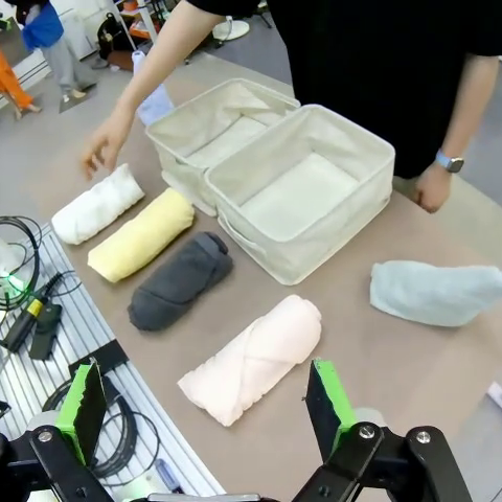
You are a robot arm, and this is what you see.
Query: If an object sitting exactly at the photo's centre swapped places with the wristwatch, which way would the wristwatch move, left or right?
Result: Left.
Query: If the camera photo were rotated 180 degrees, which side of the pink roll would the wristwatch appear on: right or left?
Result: Left.
